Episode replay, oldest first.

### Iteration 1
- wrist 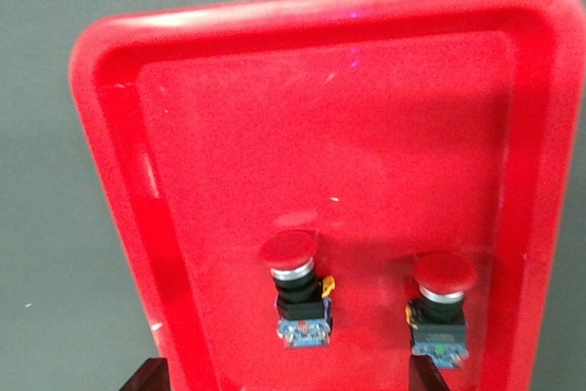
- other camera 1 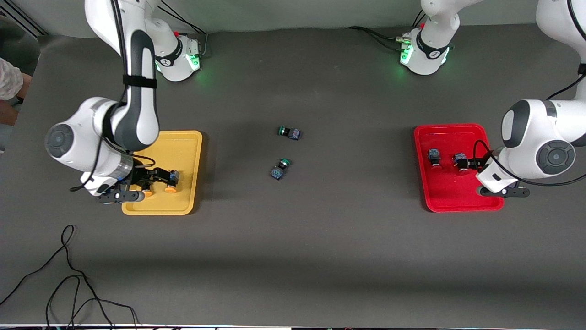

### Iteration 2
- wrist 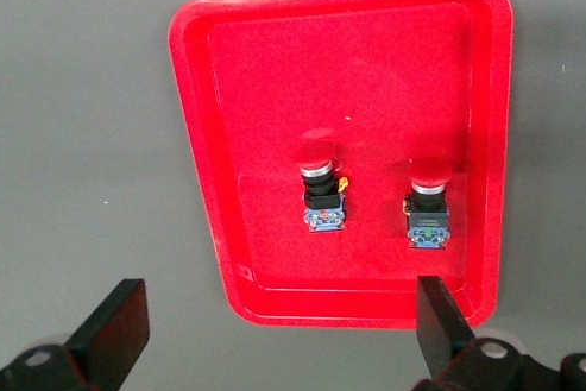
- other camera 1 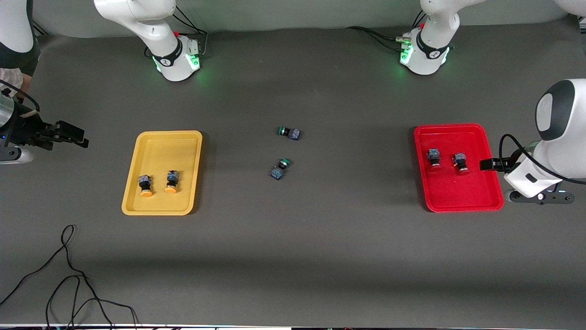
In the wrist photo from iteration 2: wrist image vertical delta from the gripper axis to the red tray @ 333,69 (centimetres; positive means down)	-9.6
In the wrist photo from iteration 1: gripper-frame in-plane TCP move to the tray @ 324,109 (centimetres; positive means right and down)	+1.5, -12.5
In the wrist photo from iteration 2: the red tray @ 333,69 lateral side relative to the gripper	right
